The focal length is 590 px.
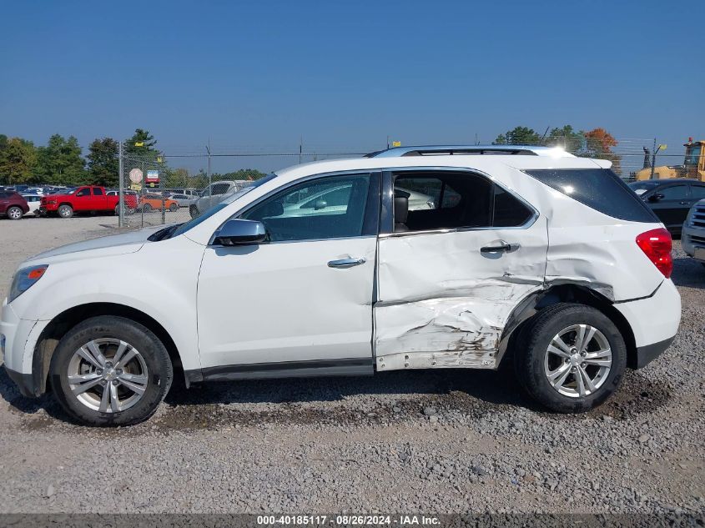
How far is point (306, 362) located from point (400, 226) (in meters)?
1.15

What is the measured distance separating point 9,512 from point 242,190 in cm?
239

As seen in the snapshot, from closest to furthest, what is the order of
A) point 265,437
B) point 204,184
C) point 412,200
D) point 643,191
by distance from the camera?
point 265,437 → point 412,200 → point 643,191 → point 204,184

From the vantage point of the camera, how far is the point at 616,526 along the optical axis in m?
2.90

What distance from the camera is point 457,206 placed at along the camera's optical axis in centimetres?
489

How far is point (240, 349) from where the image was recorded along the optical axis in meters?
3.95

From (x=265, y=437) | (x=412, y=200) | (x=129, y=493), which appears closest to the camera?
(x=129, y=493)

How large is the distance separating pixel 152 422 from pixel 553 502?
8.71 ft

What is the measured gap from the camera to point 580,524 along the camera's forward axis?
293 centimetres

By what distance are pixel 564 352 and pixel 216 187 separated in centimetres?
1702

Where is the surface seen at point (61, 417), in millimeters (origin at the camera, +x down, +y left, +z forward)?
(1095, 2077, 4211)

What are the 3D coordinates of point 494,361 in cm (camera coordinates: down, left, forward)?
(68, -99, 414)

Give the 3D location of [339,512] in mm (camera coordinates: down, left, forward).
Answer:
(1277, 69, 3033)

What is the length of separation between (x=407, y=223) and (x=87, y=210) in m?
28.6

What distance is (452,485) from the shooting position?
329cm

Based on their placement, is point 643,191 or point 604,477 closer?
point 604,477

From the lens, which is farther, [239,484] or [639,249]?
[639,249]

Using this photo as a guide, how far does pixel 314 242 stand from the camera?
13.1 ft

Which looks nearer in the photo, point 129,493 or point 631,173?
point 129,493

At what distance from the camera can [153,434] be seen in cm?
394

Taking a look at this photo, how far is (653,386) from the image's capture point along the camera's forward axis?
15.5 feet

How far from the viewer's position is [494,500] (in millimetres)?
3145

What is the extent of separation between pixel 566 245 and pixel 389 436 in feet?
5.88
